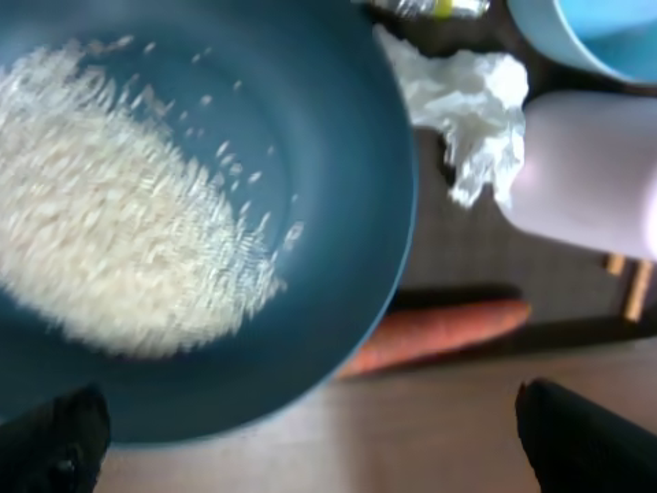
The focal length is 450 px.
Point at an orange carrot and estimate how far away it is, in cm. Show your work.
Pixel: (437, 336)
Edges: (426, 310), (436, 354)
Apparent size = √((436 − 426)² + (354 − 310)²) = 45 px
True size ≈ 2.4 cm
Distance from the camera = focal length × true size / apparent size = 450 × 2.4 / 45 = 24.0 cm
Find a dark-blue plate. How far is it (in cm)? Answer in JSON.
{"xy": [334, 125], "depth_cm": 19.0}
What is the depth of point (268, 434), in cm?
24.9
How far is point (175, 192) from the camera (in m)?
0.195
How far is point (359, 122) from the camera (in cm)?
17.9
